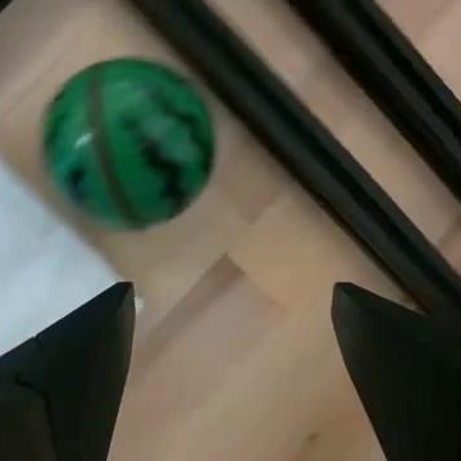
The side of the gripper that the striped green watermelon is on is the left.
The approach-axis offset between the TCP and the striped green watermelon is 1.6 in.
